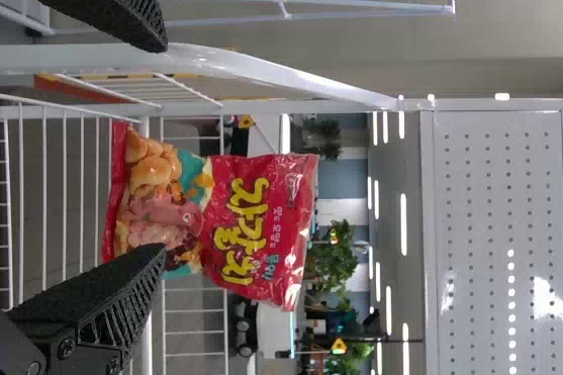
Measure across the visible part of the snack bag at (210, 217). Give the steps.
Real size ≈ 20.8 cm
Edges: (110, 200), (307, 234)
Size in pixels = sqrt((307 - 110)^2 + (234 - 200)^2) = 200 px
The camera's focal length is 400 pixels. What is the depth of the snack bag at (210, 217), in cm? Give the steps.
Depth = focal length * real size / size in pixels = 400 * 20.8 / 200 = 41.6 cm
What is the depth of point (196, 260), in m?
0.421
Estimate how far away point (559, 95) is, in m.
2.241
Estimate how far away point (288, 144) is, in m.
4.171
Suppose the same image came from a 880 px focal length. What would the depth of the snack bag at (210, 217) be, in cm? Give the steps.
Depth = focal length * real size / size in pixels = 880 * 20.8 / 200 = 91.5 cm
